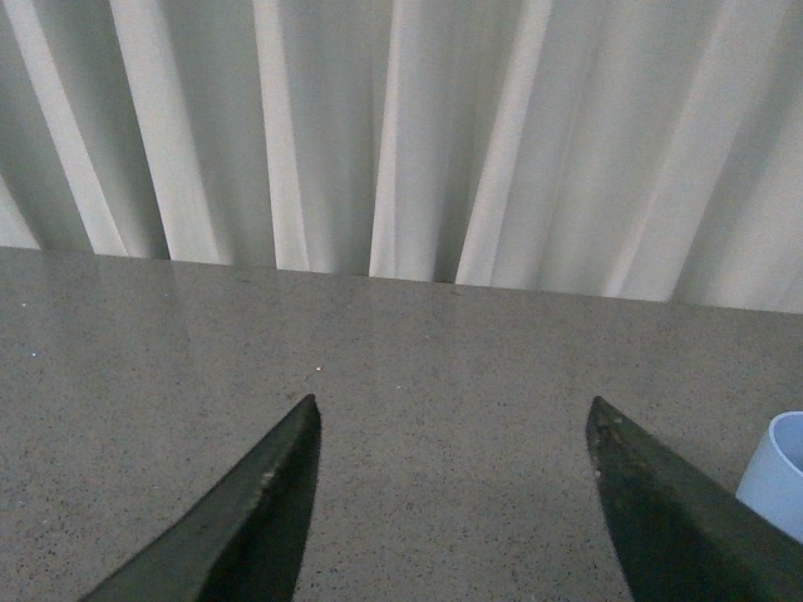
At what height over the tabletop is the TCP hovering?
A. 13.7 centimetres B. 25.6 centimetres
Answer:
B.
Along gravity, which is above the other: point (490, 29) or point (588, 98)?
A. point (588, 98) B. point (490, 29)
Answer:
B.
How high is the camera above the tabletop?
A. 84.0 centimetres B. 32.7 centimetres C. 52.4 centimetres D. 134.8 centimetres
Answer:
B.
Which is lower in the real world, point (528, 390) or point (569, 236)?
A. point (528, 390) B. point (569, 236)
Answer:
A.
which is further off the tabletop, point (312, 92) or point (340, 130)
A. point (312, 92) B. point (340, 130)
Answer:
A.
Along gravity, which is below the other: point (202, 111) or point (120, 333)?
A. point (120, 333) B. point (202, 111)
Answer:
A.
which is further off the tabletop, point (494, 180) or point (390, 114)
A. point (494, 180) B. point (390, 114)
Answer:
B.
